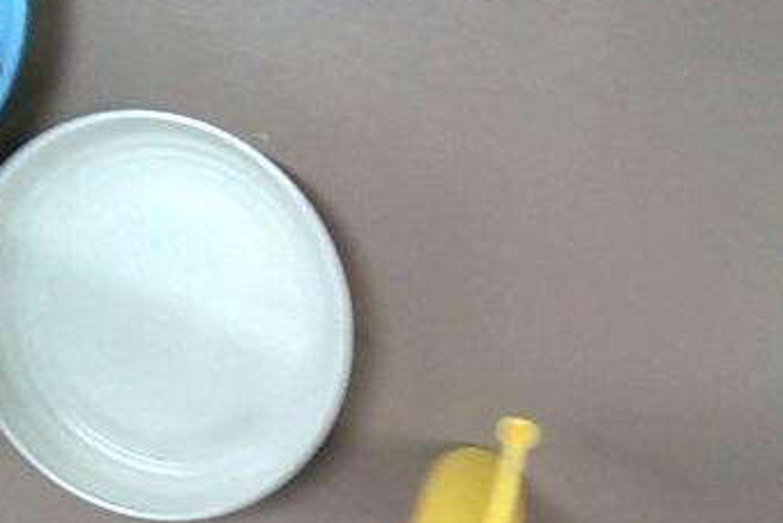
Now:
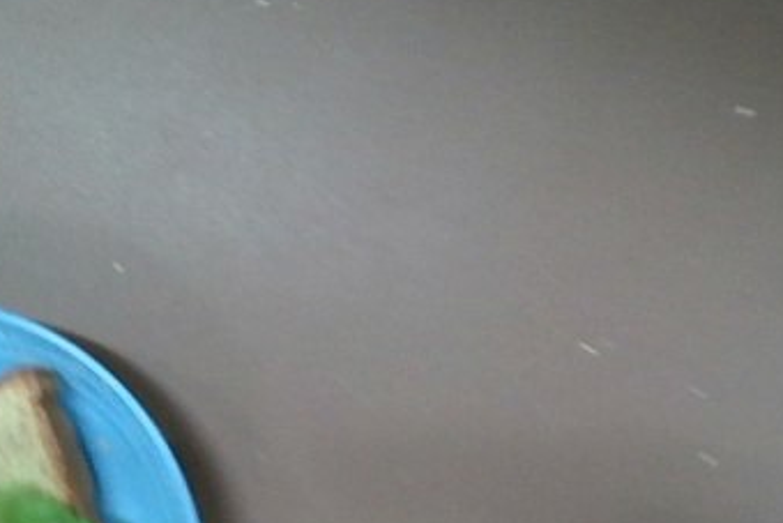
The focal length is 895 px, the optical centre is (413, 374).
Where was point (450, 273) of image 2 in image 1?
out of view
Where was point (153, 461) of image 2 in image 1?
out of view
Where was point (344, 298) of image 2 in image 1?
out of view
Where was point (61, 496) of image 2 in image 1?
out of view
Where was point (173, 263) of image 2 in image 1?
out of view
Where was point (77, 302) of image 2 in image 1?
out of view
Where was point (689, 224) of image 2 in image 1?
out of view
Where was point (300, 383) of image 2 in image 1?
out of view
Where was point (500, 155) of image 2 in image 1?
out of view
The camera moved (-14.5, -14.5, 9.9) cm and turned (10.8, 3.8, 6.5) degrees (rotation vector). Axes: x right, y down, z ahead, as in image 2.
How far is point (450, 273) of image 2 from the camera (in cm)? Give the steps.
Match in image 1: out of view, so can't triangulate
Depth ≈ 32.4 cm
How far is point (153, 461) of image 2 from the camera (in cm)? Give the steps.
Match in image 1: out of view, so can't triangulate
Depth ≈ 32.1 cm
